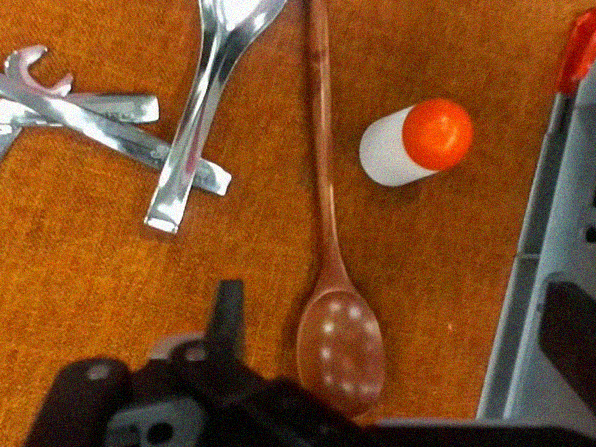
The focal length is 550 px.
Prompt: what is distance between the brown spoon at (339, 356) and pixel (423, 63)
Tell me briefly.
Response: The brown spoon at (339, 356) and pixel (423, 63) sit about 15.5 cm from each other.

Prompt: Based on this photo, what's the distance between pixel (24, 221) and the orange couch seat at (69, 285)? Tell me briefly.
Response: Taking depth into account, pixel (24, 221) and the orange couch seat at (69, 285) are 3.4 cm apart.

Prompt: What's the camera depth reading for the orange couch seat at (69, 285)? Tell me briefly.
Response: The camera sees the orange couch seat at (69, 285) at a depth of 24.3 cm.

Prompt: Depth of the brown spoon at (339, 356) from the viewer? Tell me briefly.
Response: From the lens, the brown spoon at (339, 356) is about 24.8 cm away.

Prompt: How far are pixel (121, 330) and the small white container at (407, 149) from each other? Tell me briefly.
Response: Taking depth into account, pixel (121, 330) and the small white container at (407, 149) are 14.8 cm apart.

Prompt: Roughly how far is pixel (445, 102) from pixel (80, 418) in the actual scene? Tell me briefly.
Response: The distance of pixel (445, 102) from pixel (80, 418) is about 17.7 cm.

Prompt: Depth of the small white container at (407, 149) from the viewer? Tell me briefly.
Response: The small white container at (407, 149) appears at a camera distance of 22.3 cm.

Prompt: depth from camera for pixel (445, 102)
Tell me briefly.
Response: The range from the camera to pixel (445, 102) is 21.8 cm.

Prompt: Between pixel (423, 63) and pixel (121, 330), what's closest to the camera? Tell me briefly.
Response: Between pixel (423, 63) and pixel (121, 330), the one more in the foreground is pixel (121, 330).

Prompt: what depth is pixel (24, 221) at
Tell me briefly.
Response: The distance between the lens and pixel (24, 221) is 24.0 cm.

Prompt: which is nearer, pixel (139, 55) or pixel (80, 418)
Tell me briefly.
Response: Comparing how far pixel (139, 55) and pixel (80, 418) are from the camera, the nearer is pixel (80, 418).

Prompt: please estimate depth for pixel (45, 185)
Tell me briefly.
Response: Seen from the camera, pixel (45, 185) lies at a depth of 24.3 cm.

